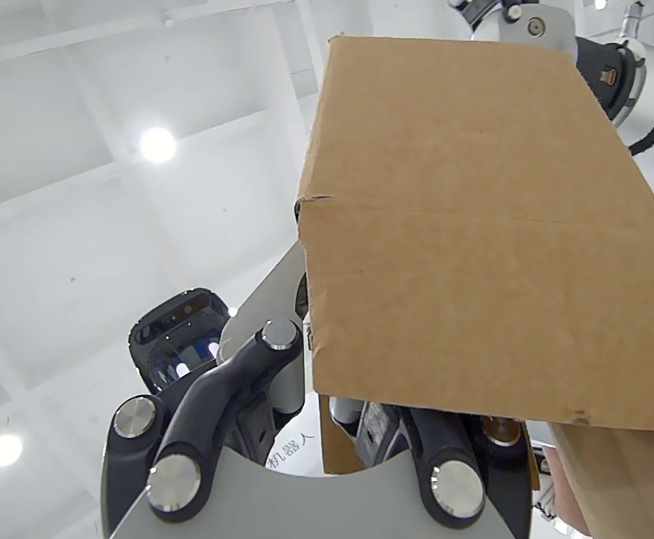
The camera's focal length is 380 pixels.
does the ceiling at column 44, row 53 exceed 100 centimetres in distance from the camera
Yes
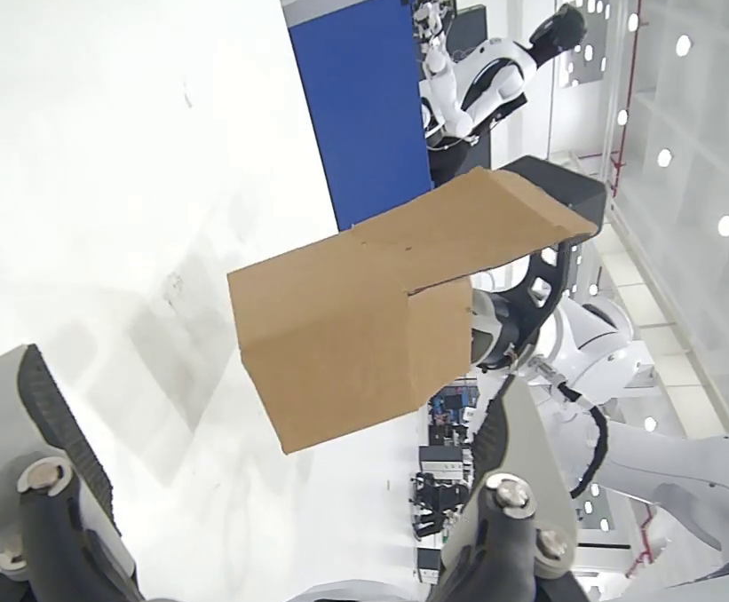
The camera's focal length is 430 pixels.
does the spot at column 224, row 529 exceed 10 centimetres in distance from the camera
Yes
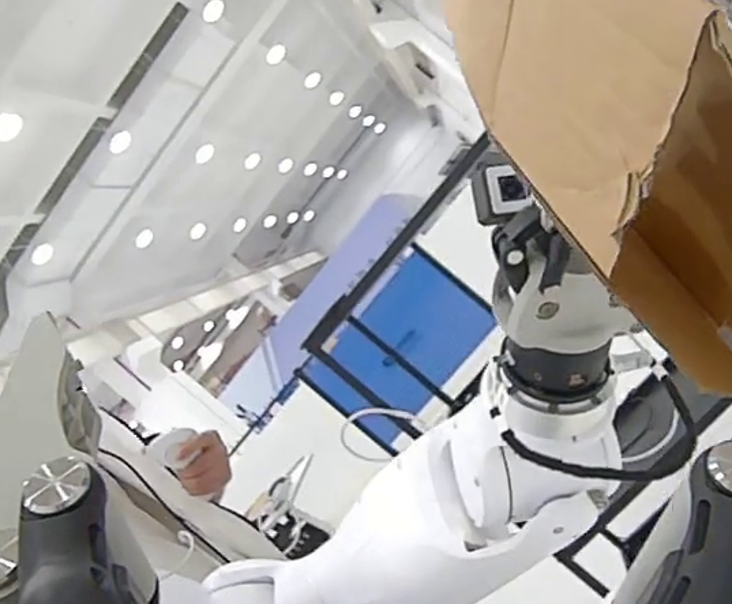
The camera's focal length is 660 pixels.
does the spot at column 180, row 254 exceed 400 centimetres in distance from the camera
Yes
